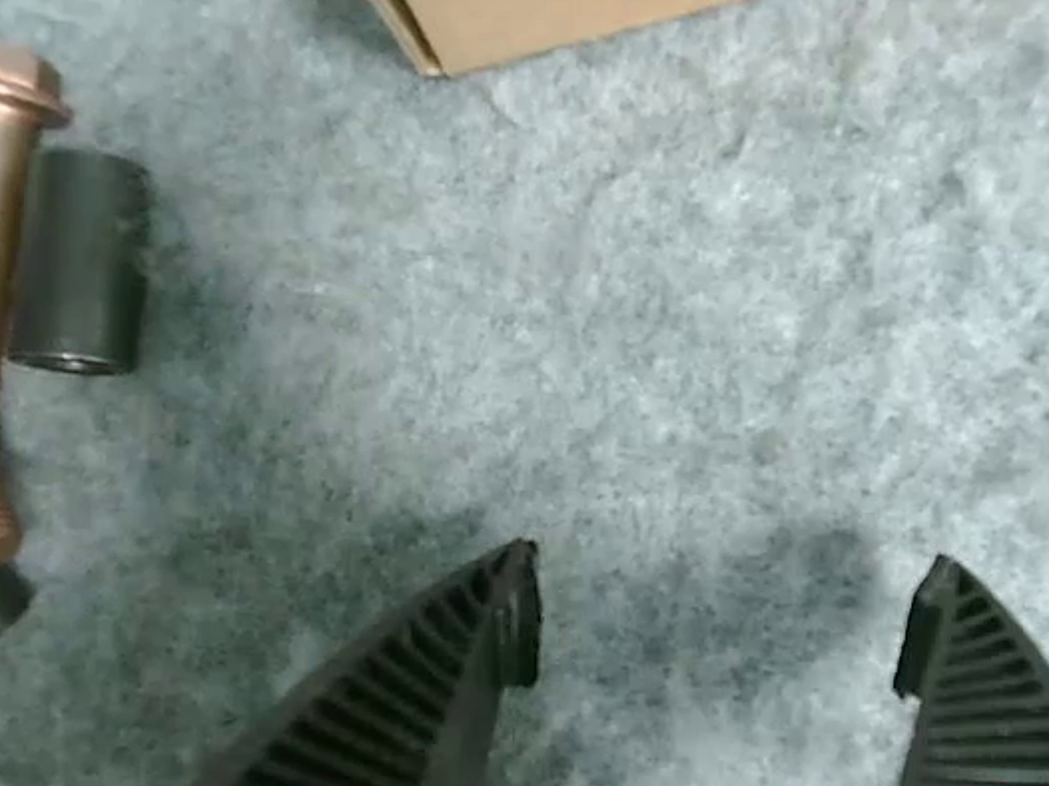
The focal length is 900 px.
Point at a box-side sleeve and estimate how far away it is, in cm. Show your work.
Location: (80, 260)
Opposite edges: (70, 371), (97, 153)
Span in pixels = sqrt((97 - 70)^2 + (371 - 153)^2) = 220 px
Real span: about 3.5 cm
Depth = focal length * real span / span in pixels = 900 * 3.5 / 220 = 14.3 cm
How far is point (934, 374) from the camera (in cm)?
13.5
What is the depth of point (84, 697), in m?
0.145
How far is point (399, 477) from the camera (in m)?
0.143
